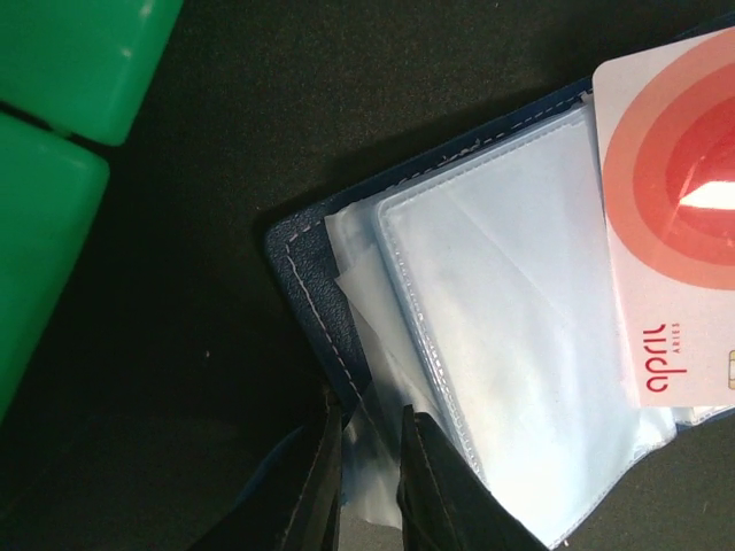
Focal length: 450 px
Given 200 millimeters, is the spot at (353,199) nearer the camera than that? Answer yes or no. Yes
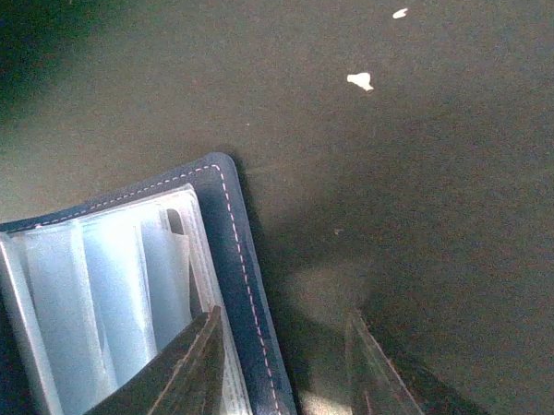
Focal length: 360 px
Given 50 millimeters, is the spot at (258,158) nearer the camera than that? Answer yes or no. No
